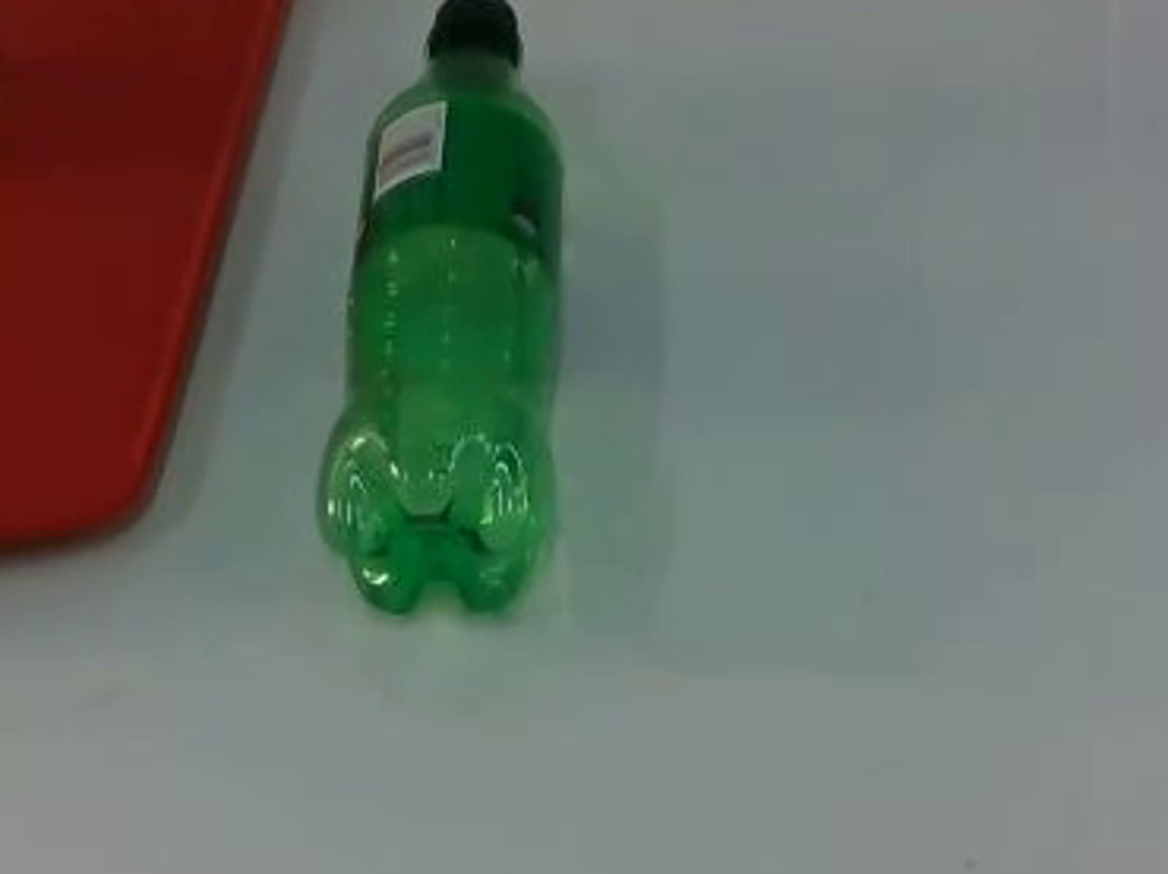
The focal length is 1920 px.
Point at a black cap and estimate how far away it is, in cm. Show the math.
Location: (475, 23)
Opposite edges: (435, 23), (520, 30)
Apparent size = √((520 − 435)² + (30 − 23)²) = 85 px
Physical size ≈ 2.7 cm
Distance from the camera = focal length × physical size ÷ apparent size = 1920 × 2.7 ÷ 85 = 61.0 cm
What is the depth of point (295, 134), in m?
0.655
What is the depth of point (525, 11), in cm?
69.6
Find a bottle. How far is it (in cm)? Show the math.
Location: (440, 481)
Opposite edges: (350, 300), (555, 306)
Apparent size = √((555 − 350)² + (306 − 300)²) = 205 px
Physical size ≈ 5.6 cm
Distance from the camera = focal length × physical size ÷ apparent size = 1920 × 5.6 ÷ 205 = 52.4 cm
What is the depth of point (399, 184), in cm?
54.1
